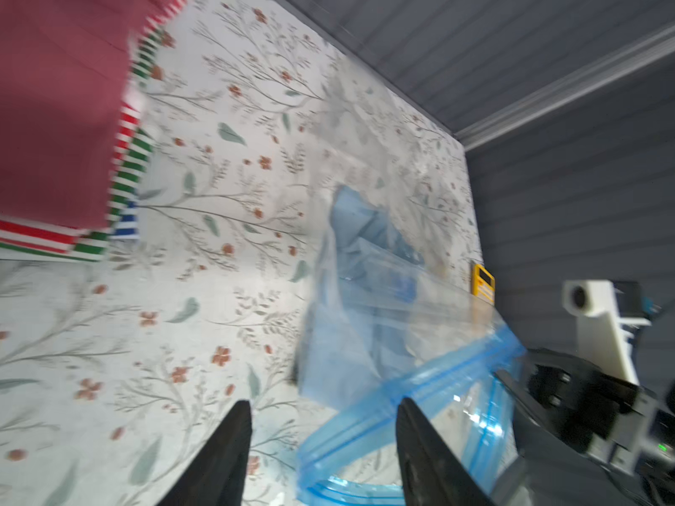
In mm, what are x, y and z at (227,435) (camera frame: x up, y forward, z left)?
(-46, 75, 30)

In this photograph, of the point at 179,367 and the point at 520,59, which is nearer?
the point at 179,367

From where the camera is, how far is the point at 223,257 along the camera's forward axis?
0.270 meters

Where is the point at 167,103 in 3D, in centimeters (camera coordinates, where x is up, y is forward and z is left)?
(13.3, 26.0, 16.2)

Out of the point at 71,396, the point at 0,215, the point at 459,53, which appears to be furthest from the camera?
the point at 459,53

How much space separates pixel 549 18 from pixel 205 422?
2.487 ft

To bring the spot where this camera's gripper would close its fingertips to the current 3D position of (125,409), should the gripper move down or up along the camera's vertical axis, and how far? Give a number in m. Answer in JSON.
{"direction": "down", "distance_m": 0.056}

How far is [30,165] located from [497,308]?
32.65 inches

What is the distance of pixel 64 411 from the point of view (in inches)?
6.96

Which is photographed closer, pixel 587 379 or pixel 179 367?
pixel 179 367

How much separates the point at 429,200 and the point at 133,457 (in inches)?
22.22

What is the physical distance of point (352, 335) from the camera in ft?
1.207

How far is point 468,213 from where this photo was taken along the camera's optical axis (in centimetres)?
71.2

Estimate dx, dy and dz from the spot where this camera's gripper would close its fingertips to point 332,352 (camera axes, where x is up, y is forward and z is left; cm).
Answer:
(-6.1, 24.5, 0.1)

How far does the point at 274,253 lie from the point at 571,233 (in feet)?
2.167

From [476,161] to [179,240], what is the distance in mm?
797

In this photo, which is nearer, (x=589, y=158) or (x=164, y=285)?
(x=164, y=285)

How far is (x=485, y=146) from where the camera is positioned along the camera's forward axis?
78.8 cm

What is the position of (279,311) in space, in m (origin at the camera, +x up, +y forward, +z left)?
(-0.059, 0.301, 0.062)

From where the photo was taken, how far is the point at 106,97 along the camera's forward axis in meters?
0.188

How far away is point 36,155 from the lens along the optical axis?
0.158 metres

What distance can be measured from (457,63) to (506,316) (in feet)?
1.783

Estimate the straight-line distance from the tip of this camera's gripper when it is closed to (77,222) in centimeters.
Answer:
18.6

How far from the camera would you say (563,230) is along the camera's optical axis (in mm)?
647

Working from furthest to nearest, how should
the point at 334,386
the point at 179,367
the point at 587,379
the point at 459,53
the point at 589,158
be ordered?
the point at 589,158, the point at 459,53, the point at 334,386, the point at 587,379, the point at 179,367

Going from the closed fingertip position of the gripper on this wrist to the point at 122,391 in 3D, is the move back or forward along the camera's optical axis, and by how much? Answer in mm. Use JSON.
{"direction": "forward", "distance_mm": 104}

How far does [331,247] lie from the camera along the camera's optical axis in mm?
372
